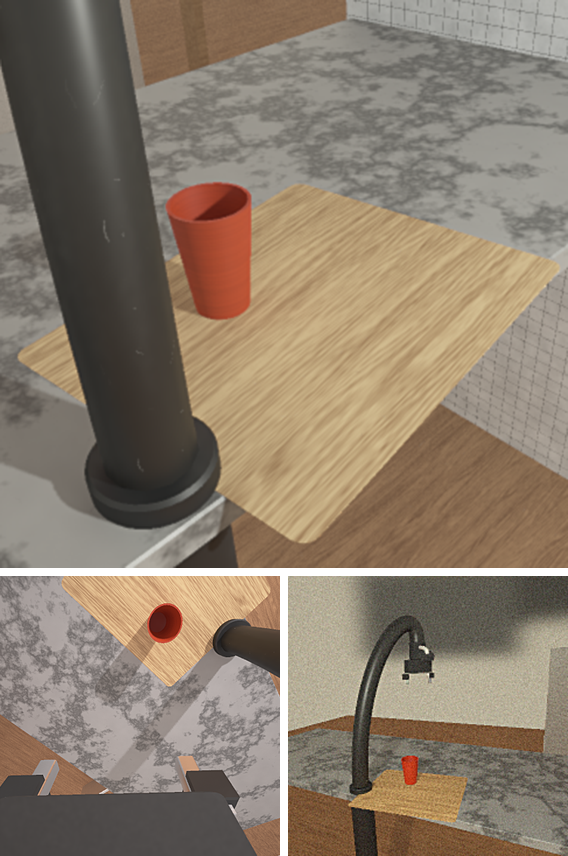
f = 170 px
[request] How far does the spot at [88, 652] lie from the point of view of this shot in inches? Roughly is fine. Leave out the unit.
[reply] 18
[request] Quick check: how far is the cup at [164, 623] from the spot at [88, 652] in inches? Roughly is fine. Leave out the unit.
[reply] 8
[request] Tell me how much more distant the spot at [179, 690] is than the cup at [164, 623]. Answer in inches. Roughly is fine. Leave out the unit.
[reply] 4
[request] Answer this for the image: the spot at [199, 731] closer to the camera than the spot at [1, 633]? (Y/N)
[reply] N
